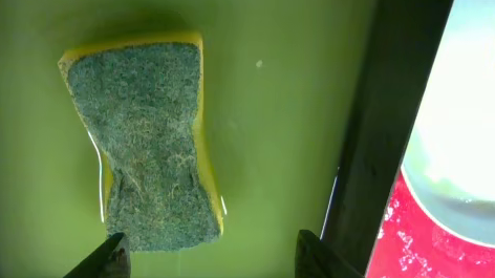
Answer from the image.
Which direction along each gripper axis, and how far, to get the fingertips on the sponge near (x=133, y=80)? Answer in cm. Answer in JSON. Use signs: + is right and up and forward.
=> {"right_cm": -3.0, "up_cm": 3.3, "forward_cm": 5.2}
